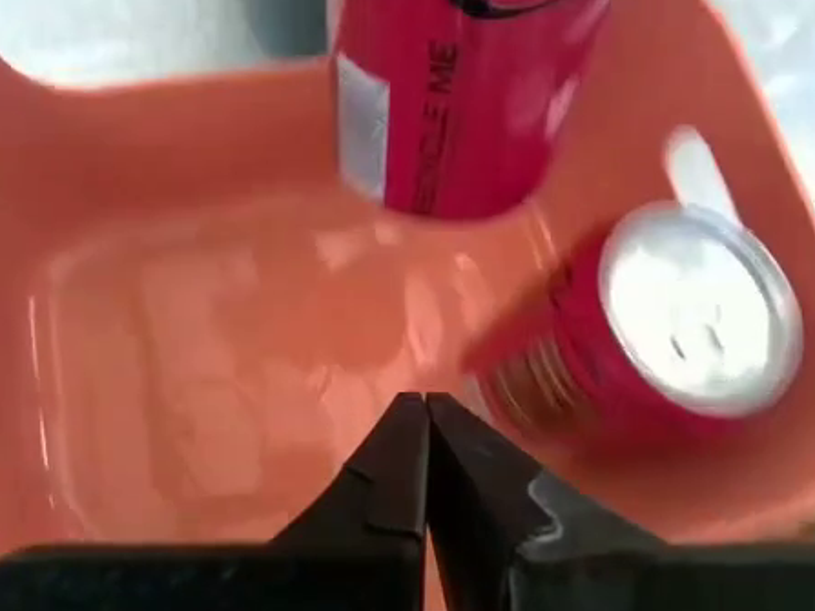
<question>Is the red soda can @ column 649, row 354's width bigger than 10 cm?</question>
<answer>no</answer>
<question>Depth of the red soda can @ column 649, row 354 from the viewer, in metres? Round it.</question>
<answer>0.15</answer>
